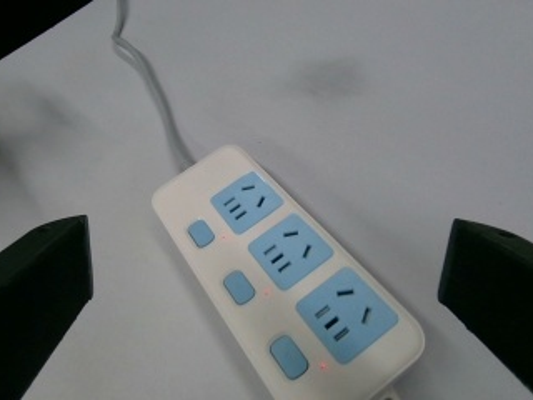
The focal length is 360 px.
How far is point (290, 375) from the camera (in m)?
0.16
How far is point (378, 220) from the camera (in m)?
0.22
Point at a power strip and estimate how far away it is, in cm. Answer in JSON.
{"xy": [287, 269], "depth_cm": 18.6}
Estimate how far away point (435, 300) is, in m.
0.19
